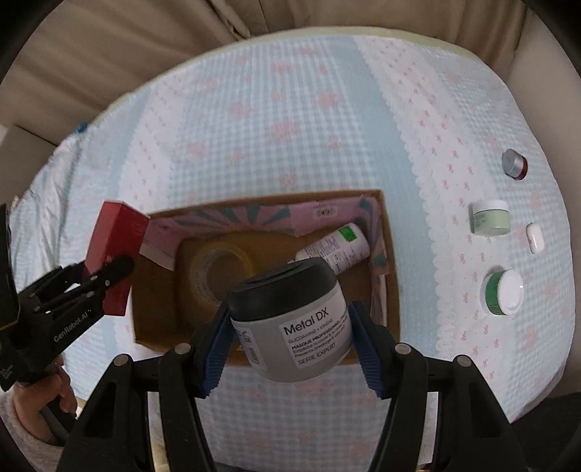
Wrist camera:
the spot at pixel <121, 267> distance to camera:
6.4 inches.
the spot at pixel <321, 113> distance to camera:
12.9 inches.
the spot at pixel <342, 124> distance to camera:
12.5 inches.
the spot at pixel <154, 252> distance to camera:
10.9 inches.
